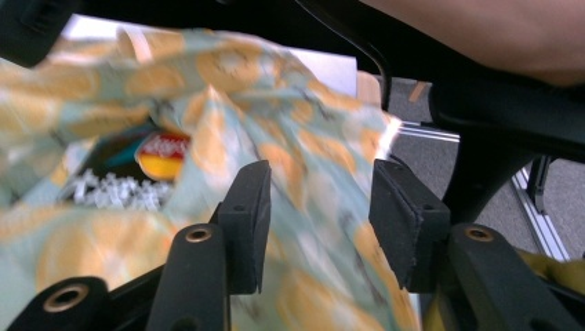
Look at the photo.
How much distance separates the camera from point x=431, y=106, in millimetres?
352mm
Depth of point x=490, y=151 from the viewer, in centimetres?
37.4cm
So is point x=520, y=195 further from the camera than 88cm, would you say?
Yep
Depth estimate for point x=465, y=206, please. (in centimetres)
46.5cm
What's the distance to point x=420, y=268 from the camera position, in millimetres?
77mm
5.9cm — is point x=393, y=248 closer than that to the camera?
Nope
